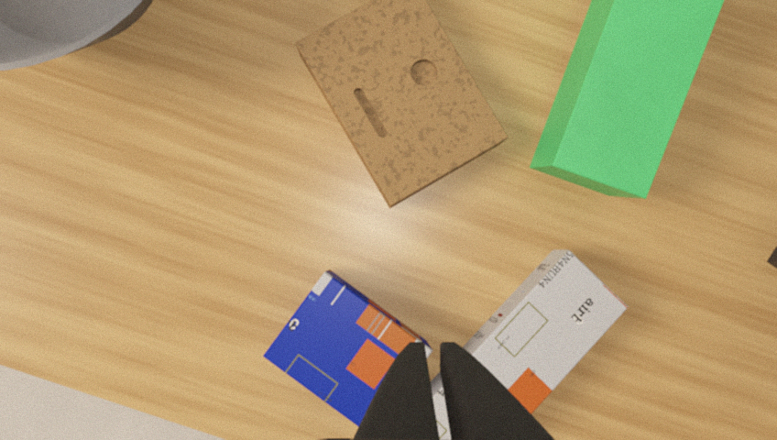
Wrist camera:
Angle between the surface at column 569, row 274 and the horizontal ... 0 deg
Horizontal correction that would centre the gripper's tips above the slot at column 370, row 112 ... 11 centimeters
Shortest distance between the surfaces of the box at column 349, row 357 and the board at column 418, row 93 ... 5 centimeters
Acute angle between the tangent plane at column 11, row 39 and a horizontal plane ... 59 deg
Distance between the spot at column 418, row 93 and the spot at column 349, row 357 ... 14 centimeters
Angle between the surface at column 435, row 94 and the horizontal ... 0 deg
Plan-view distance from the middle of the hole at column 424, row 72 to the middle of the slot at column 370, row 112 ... 4 centimeters
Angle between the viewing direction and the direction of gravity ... 4 deg
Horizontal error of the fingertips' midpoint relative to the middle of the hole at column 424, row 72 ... 13 centimeters
